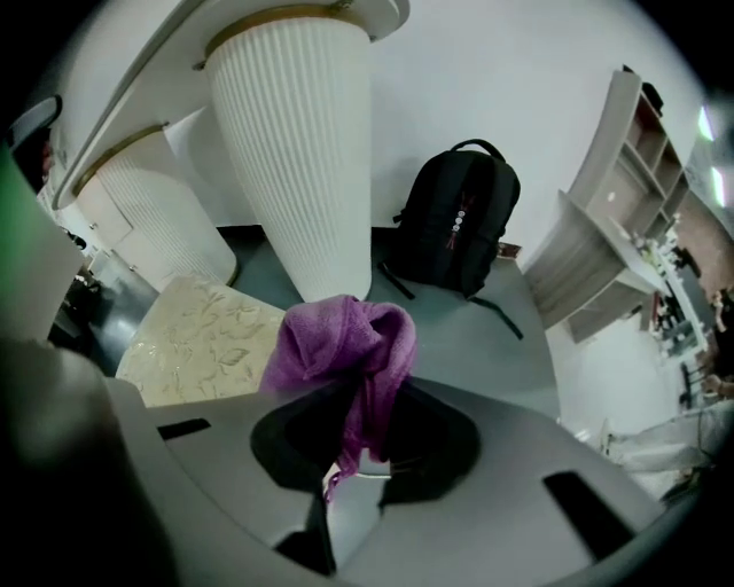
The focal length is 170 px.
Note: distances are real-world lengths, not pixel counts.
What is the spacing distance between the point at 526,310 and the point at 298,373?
0.873 meters

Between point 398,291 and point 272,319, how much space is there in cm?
55.1

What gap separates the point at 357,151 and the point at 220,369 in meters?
0.342

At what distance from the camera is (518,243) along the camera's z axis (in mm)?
682

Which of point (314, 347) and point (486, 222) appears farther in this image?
point (486, 222)

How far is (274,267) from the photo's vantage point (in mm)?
758

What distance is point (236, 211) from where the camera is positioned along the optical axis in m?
0.745

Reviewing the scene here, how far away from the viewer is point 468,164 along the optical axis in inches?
13.05

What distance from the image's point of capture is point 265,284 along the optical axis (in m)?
0.704

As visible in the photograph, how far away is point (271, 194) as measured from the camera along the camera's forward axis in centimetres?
26.3

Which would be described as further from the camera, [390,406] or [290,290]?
[290,290]

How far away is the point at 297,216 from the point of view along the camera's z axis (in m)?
0.302

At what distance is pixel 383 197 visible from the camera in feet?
2.062

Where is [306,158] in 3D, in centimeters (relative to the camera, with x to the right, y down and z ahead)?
(-9.3, -19.7, 21.3)

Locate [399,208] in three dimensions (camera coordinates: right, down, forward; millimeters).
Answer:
(122, -334, 656)

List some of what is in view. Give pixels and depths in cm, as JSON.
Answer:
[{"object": "black backpack", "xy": [458, 224], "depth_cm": 51.8}, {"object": "bunched purple cloth", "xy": [345, 344], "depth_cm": 9.7}, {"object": "white ribbed pedestal", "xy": [299, 150], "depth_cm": 19.9}]

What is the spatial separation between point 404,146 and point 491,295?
2.151 feet
